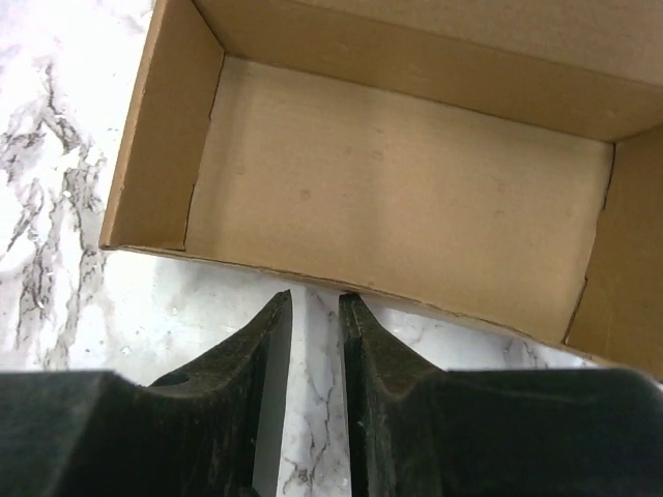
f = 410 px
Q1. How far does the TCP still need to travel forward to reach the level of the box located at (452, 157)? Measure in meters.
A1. 0.060 m.

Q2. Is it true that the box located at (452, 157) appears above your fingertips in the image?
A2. Yes.

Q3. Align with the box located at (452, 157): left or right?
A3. Right.

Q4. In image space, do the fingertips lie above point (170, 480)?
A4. Yes.

